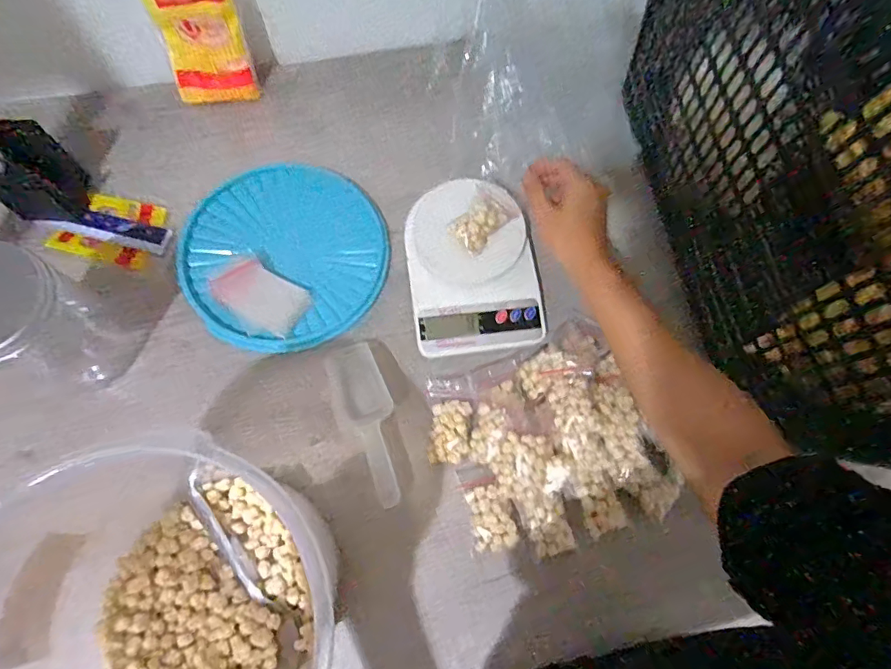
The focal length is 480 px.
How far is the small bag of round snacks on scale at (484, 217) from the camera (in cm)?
48.3
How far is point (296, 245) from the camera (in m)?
0.492
